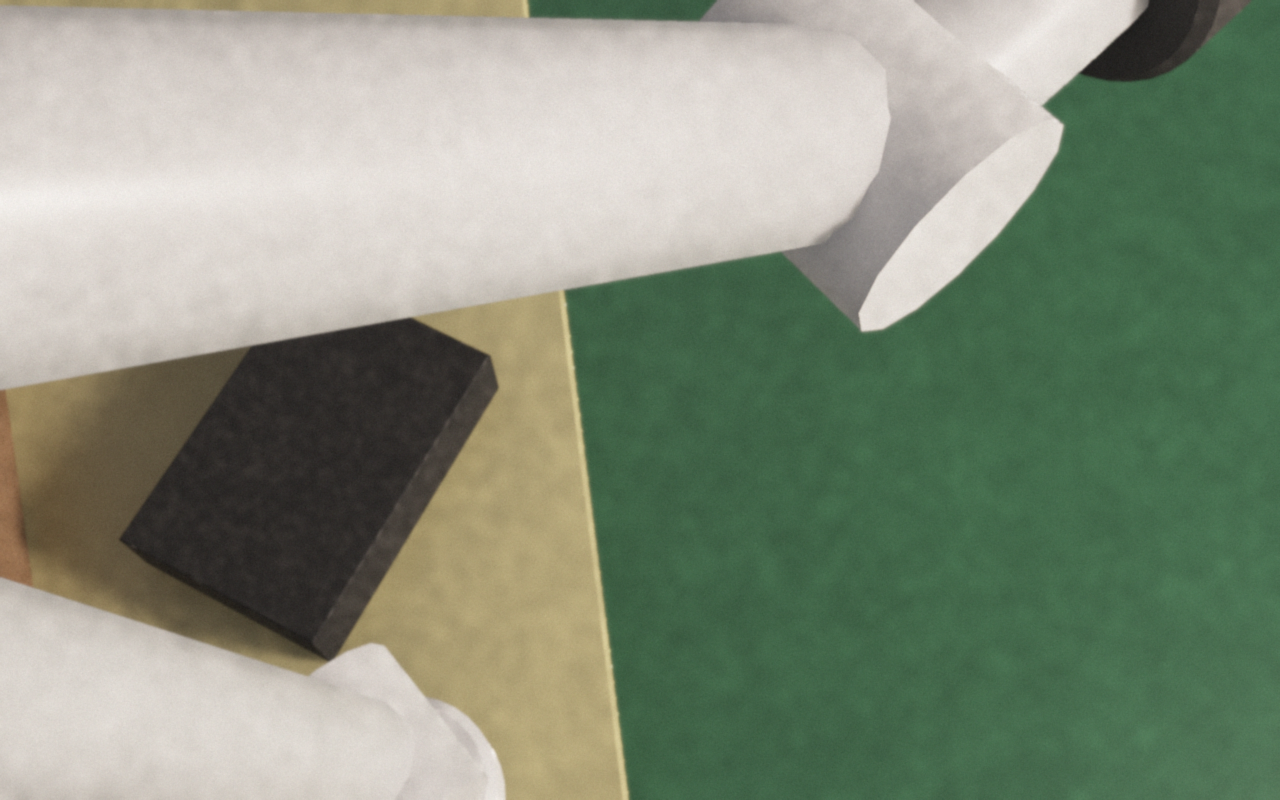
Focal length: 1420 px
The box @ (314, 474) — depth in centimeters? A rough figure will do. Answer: About 58 centimeters
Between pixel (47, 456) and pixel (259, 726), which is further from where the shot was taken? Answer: Pixel (47, 456)
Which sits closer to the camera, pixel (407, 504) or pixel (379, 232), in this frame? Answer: Pixel (379, 232)
